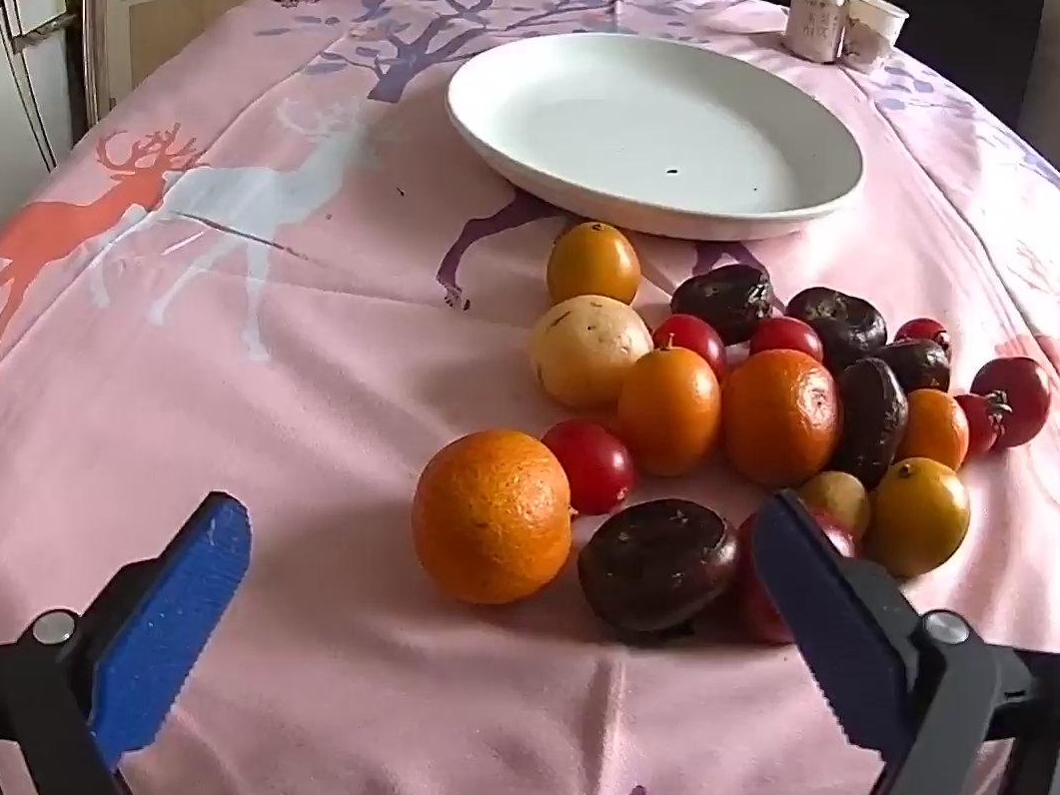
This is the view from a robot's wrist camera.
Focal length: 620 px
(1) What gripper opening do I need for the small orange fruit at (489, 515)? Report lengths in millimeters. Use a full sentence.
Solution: To grasp the small orange fruit at (489, 515), the gripper must open about 39 mm.
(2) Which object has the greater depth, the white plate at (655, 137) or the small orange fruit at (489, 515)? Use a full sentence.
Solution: Measured from the camera, the farther of the white plate at (655, 137) and the small orange fruit at (489, 515) is the white plate.
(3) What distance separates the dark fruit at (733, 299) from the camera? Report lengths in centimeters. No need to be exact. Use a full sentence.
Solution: The camera sees the dark fruit at (733, 299) at a depth of 23 cm.
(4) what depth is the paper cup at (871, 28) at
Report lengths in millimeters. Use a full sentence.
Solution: In camera coordinates, the paper cup at (871, 28) has a depth of 521 mm.
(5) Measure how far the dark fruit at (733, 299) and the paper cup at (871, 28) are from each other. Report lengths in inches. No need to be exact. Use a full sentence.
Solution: The estimated distance from the paper cup at (871, 28) to the dark fruit at (733, 299) is 21 in.
